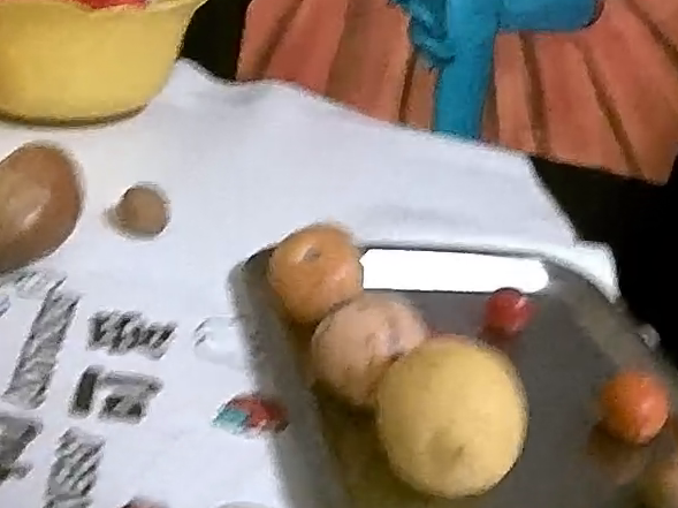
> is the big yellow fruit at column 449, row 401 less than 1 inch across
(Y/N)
N.
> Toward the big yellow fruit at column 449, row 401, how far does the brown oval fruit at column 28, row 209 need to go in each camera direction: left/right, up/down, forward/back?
Right by 6.8 inches, then down by 3.5 inches, then back by 4.3 inches.
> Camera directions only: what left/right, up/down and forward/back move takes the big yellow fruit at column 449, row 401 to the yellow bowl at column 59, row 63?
Left by 7.4 inches, then up by 8.6 inches, then forward by 9.7 inches.
